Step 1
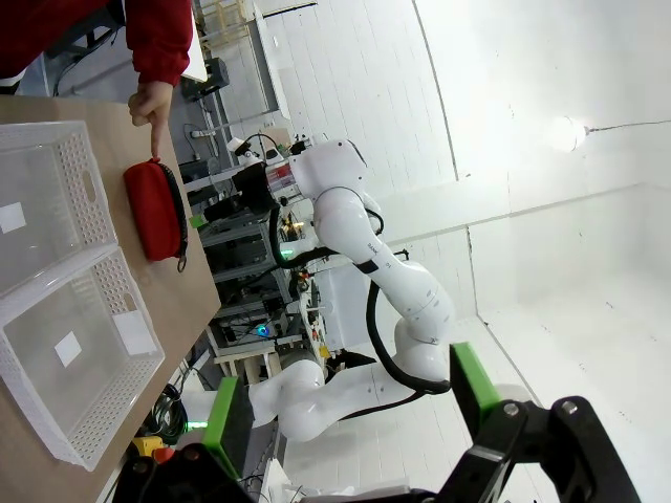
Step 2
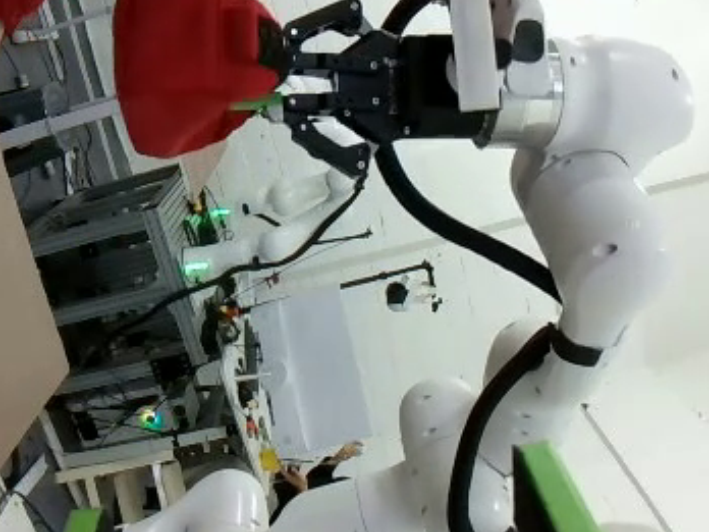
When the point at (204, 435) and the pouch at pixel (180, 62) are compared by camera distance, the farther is the point at (204, 435).
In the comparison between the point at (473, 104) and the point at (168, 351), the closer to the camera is the point at (473, 104).
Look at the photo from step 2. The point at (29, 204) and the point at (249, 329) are 1.09m apart.
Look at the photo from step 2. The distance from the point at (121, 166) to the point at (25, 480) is 1.83m.
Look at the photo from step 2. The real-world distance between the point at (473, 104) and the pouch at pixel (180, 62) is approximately 0.17m.
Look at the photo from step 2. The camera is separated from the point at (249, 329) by 2.89m.
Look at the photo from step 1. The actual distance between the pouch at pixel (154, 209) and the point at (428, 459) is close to 3.12m.
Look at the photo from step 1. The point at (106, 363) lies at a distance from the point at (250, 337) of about 2.51m.
